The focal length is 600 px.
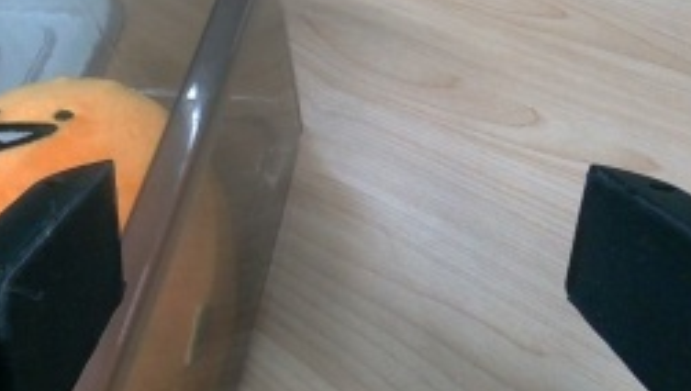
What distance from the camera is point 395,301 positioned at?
0.25m

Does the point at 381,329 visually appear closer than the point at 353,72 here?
Yes

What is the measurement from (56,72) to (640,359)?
1.095 ft

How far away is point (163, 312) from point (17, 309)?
0.10 m

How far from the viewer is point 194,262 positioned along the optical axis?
0.17 metres

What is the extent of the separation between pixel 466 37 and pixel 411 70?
34 mm

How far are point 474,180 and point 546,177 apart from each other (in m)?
0.03

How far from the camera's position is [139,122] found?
192mm

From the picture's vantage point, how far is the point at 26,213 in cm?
7.6

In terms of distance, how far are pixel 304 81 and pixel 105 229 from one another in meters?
0.23

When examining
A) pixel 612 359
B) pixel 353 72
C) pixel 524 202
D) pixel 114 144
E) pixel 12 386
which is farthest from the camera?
pixel 353 72

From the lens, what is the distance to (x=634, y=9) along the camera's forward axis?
30.1 cm

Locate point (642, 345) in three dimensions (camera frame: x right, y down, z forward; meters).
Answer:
(0.041, 0.021, 0.089)

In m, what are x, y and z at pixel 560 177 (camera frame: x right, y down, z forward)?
(0.090, -0.008, 0.263)

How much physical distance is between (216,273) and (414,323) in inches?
3.46

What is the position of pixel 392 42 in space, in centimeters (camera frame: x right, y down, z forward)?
(2.4, -8.0, 31.2)

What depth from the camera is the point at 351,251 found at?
25.8cm

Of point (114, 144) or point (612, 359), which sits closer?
point (114, 144)

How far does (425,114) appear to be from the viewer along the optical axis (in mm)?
288

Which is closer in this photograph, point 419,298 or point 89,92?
point 89,92

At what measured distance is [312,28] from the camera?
32.6 centimetres

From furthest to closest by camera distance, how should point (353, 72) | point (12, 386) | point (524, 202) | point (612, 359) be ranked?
point (353, 72)
point (524, 202)
point (612, 359)
point (12, 386)

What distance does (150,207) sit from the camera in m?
0.13
